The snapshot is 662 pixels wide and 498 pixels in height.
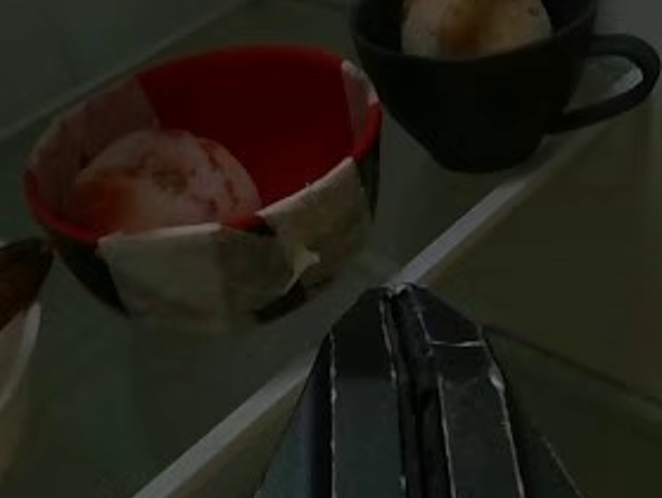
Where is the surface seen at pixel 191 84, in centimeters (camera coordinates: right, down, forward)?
(-5.6, -6.6, 37.6)

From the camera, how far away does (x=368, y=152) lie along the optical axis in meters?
0.31

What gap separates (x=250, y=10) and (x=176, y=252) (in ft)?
1.12

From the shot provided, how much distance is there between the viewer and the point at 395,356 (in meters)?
0.09

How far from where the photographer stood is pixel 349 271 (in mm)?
358

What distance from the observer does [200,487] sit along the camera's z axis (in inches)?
11.38

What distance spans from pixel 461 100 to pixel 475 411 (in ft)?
0.94

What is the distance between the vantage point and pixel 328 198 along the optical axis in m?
0.29

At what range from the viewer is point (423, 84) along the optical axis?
35.6 centimetres

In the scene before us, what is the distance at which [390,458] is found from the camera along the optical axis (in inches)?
3.02

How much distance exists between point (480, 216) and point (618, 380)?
0.688ft

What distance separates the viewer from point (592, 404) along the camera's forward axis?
54.6 cm

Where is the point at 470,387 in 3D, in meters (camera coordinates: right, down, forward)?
(0.012, 0.012, 0.081)

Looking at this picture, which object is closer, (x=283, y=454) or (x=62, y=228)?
(x=283, y=454)

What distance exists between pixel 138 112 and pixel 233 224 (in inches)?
4.44

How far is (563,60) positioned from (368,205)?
0.310 ft

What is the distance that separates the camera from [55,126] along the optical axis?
13.95 inches

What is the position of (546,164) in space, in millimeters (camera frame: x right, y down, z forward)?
(88, -34, 387)

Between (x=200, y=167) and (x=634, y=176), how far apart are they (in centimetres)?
22.1
